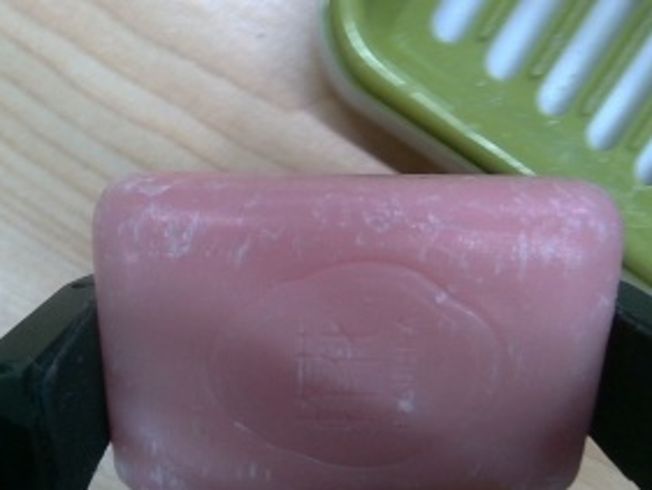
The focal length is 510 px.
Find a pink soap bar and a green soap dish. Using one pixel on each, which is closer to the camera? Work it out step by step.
Pink soap bar: pixel (356, 319), depth ≈ 6.7 cm
Green soap dish: pixel (636, 96), depth ≈ 13.7 cm
Depths: 6.7 < 13.7
Closer to the camera: pink soap bar
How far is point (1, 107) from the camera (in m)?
0.138
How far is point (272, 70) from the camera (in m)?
0.136
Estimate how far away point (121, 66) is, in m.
0.136
